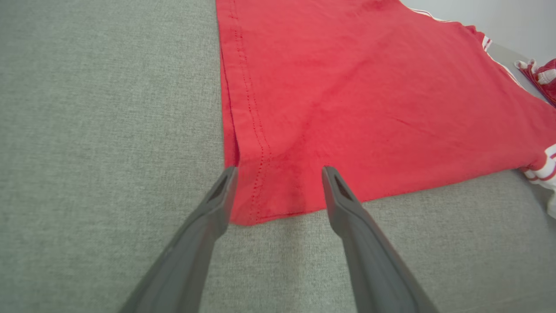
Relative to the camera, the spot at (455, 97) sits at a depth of 20.4 centimetres.
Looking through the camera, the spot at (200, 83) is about 14.6 centimetres away.
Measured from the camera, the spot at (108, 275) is 9.5 centimetres away.
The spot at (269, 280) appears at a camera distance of 11.0 centimetres.
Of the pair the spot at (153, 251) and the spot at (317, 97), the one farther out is the spot at (317, 97).
